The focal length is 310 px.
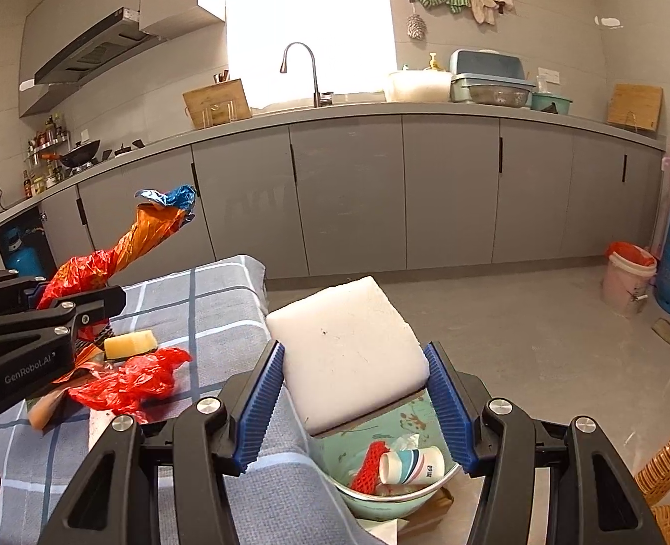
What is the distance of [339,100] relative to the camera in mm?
1451

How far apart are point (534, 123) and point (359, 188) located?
0.793 m

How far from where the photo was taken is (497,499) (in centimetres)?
4.1

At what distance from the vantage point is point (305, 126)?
41.29 inches

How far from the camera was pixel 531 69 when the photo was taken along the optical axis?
1254 mm

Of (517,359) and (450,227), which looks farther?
(450,227)

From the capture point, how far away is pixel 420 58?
1323mm

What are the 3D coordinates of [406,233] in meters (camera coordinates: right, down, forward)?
(0.289, -0.159, 1.230)

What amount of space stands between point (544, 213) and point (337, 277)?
99.3 centimetres

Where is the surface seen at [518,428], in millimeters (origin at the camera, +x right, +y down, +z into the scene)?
(45, 39, 60)

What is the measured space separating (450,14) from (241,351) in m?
1.888

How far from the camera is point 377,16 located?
1.229m

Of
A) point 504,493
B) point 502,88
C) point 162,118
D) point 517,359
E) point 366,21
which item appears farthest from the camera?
point 162,118

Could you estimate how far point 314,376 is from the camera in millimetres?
111

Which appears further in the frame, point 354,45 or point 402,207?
point 354,45

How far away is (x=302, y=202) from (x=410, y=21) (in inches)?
46.65

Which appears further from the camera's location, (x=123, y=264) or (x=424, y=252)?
(x=424, y=252)

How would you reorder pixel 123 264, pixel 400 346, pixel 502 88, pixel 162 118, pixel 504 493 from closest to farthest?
1. pixel 504 493
2. pixel 400 346
3. pixel 123 264
4. pixel 502 88
5. pixel 162 118

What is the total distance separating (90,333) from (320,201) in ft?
3.605

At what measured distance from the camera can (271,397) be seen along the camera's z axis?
0.099m

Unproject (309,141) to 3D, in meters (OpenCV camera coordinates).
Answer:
(-0.098, -0.488, 1.075)

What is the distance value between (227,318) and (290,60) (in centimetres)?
139.6

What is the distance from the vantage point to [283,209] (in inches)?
47.62
